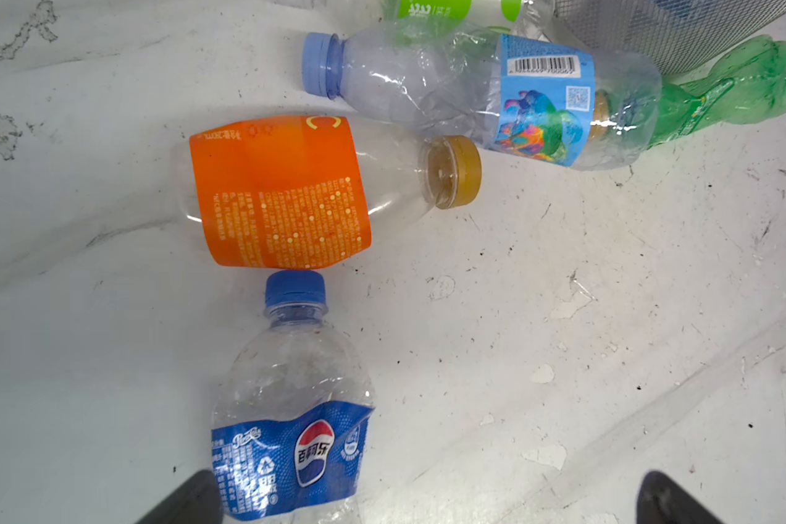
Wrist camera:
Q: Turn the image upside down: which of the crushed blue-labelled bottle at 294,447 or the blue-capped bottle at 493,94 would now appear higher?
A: the crushed blue-labelled bottle
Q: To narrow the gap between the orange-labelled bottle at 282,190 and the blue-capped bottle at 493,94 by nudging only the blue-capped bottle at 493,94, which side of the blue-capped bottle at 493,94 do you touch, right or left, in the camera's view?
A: right
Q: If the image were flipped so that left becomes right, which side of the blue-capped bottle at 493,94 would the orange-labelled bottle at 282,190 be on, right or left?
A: right
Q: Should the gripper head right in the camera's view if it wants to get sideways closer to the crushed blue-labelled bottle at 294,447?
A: no
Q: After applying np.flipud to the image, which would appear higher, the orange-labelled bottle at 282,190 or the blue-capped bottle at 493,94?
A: the orange-labelled bottle
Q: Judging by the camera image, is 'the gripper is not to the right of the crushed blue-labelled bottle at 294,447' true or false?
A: false
